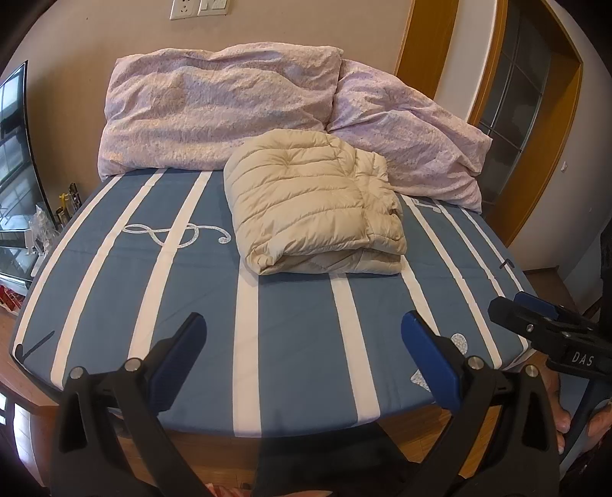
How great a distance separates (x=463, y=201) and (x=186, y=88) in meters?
0.867

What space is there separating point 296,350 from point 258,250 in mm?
137

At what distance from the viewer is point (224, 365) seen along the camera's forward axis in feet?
0.738

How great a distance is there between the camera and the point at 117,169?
446 millimetres

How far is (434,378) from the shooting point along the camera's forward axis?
7.2cm

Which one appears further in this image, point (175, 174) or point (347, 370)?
point (175, 174)

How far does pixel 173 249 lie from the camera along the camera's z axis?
32.7 cm

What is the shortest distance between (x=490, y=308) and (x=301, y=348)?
0.669 feet

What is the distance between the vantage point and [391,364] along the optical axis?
255mm

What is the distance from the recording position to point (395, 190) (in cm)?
60.6

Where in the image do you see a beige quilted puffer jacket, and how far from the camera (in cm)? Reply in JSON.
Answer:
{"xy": [312, 203], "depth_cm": 31.7}

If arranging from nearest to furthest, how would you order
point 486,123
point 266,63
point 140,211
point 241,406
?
point 241,406
point 140,211
point 266,63
point 486,123

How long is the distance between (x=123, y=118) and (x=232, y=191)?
0.428 meters

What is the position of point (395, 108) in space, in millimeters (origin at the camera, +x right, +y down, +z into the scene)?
(245, -382, 521)

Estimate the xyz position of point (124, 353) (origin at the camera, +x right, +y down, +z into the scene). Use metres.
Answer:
(-0.214, 0.124, 0.197)

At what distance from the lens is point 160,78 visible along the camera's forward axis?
0.380m

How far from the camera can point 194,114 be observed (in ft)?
1.481

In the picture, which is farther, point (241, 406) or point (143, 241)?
point (143, 241)
